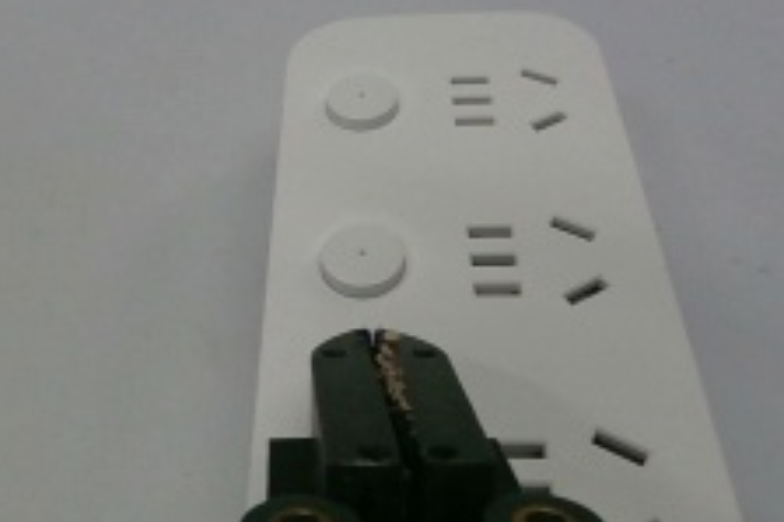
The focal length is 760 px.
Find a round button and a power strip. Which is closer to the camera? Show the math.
Round button: at (365, 92), depth ≈ 15.2 cm
Power strip: at (463, 236), depth ≈ 13.2 cm
Comparison: 13.2 < 15.2
Closer: power strip
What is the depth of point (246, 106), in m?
0.203
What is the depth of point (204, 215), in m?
0.182
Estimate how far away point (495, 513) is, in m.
0.067
